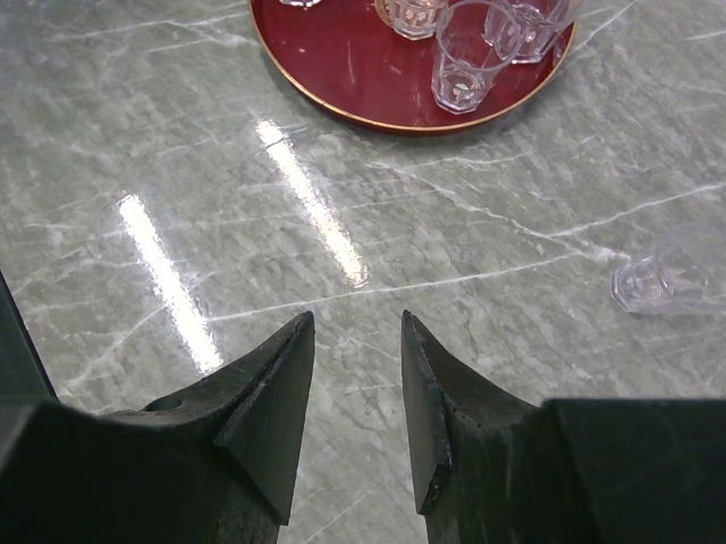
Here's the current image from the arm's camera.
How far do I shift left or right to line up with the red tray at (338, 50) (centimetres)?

Approximately 2.8 cm to the left.

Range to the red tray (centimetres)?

It's roughly 40.9 cm from the lens.

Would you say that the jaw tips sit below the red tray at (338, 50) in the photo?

Yes.

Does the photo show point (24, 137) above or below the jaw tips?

Point (24, 137) appears above the jaw tips in the photo.

